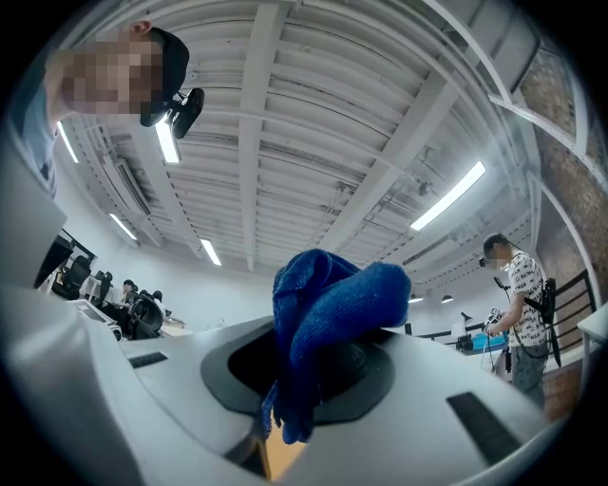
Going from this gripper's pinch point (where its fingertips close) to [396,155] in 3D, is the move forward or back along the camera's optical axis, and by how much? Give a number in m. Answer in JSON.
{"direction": "forward", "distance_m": 1.098}

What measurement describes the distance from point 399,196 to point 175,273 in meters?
5.54

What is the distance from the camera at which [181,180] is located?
194.5cm

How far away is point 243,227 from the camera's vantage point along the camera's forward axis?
2534mm

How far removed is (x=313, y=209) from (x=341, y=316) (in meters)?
2.36

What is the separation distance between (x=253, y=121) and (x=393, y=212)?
7.882 ft

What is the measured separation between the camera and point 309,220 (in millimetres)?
2586

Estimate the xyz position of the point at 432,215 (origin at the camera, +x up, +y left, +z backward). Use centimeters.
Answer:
(32.5, -163.2, -143.5)

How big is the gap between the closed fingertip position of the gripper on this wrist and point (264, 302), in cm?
403.9

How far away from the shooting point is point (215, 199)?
230.3cm

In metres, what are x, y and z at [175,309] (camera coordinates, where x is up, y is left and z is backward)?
(-1.795, 3.351, -2.818)

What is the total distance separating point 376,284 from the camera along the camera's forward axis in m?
0.07

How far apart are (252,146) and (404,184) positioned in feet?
6.75

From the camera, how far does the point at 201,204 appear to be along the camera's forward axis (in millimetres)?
2409

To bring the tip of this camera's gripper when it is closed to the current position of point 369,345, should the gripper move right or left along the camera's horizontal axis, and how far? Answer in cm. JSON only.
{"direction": "right", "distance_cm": 4.1}

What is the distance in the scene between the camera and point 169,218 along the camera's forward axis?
2.73 metres

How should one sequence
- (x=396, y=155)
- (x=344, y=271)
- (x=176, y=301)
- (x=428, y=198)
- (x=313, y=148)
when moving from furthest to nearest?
(x=176, y=301) > (x=428, y=198) > (x=313, y=148) > (x=396, y=155) > (x=344, y=271)

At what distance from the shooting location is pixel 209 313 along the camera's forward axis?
121.95 inches

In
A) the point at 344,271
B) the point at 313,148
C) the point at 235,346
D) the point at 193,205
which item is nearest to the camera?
the point at 235,346

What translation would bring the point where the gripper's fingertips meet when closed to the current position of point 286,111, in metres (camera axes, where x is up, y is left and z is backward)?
(1.429, 0.168, -1.099)

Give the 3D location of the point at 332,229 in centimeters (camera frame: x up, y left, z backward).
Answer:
(22.3, -53.5, -253.3)

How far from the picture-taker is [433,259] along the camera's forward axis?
2.81 metres

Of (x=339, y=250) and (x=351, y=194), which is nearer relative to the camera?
(x=351, y=194)

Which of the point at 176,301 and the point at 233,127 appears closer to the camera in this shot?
the point at 233,127

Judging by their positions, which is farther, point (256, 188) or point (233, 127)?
point (256, 188)

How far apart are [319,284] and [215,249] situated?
4.55 meters

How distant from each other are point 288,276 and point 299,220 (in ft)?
8.38
